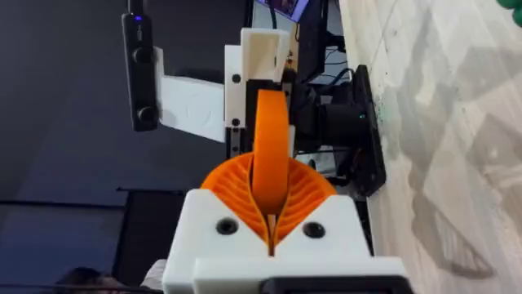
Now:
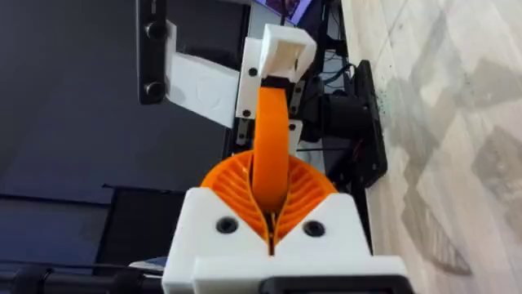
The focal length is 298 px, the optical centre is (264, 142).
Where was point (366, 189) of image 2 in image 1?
[367, 198]
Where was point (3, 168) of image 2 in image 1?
[22, 176]
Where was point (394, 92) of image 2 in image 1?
[391, 100]
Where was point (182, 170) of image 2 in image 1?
[193, 169]
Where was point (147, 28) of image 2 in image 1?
[134, 53]
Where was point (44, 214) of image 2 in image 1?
[63, 218]
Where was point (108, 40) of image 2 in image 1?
[114, 44]
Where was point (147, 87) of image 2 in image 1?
[139, 113]
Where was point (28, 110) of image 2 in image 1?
[42, 118]
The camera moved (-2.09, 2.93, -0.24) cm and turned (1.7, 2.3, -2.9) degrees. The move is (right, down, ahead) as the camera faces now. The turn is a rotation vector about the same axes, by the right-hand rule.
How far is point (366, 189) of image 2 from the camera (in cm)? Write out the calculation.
Match in image 1: (367, 198)
Lens distortion: small
Corrected for the turn = (367, 198) rotated by (-1.7, -2.3, 2.9) degrees = (351, 211)
Parallax in y = 211 - 189 = 22 px
Pixels from centre = 211 - 142 = 69 px
Depth = (focal length * move down - pixels from centre * move ahead) / parallax = (298 * 2.93 - 69 * (-0.24)) / 22 = (873.14 - (-16.56)) / 22 = 889.7 / 22 = 40.4 cm
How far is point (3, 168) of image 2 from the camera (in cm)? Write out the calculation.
Match in image 1: (22, 176)
Lens distortion: small
Corrected for the turn = (22, 176) rotated by (-1.7, -2.3, 2.9) degrees = (-1, 173)
Parallax in y = 173 - 168 = 5 px, too small to triangulate
Depth: about 168.7 cm
